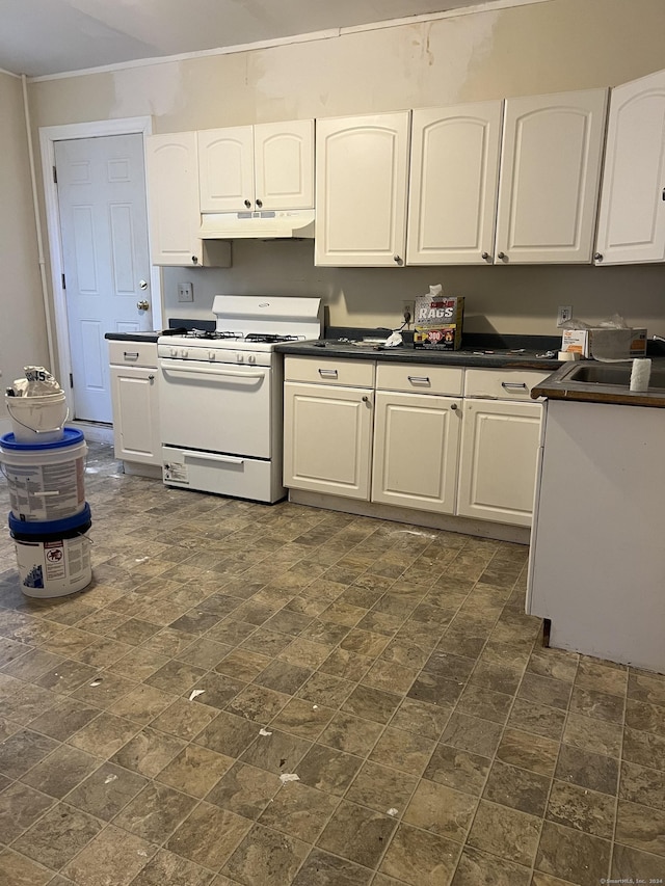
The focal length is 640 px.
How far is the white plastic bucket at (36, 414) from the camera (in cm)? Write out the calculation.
Edges: (6, 407), (67, 407)
True span ~ 23.4 cm
Span in pixels = 67 - 6 = 61 px
Depth = focal length * true span / span in pixels = 640 * 23.4 / 61 = 245.5 cm
